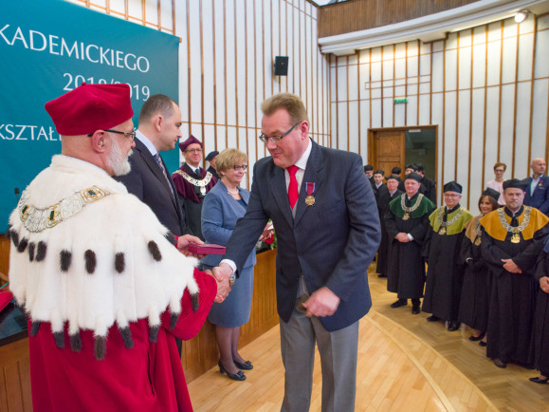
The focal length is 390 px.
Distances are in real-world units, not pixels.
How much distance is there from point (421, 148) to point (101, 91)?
9.19 metres

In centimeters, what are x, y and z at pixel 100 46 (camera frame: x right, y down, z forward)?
(-195, -178, 437)

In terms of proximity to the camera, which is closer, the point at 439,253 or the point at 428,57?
the point at 439,253

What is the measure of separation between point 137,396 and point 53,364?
26 centimetres

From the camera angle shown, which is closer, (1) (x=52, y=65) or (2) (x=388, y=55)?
(1) (x=52, y=65)

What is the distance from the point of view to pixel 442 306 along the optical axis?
4.30 meters

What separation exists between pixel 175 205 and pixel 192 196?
2072 millimetres

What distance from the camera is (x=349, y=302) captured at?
5.44 feet

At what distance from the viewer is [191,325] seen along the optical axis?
1212mm

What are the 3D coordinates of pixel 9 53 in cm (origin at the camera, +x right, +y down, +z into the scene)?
(-241, -138, 355)

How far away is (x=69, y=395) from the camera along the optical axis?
1.12 m

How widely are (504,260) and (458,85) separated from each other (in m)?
6.21

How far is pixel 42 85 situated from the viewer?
150 inches

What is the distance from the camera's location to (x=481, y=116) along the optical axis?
8.26m

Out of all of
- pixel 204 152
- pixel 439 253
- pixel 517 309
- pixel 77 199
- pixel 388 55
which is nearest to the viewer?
pixel 77 199

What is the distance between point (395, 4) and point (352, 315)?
863 centimetres

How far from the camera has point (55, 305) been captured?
3.33ft

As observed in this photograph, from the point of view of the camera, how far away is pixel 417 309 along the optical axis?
476 centimetres

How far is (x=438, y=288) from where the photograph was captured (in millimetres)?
4344

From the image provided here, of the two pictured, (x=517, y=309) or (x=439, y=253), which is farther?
(x=439, y=253)

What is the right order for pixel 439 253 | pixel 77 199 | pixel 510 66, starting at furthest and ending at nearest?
1. pixel 510 66
2. pixel 439 253
3. pixel 77 199

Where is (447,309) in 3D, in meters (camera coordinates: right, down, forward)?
(1.86, 1.11, 4.25)

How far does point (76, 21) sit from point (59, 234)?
404cm
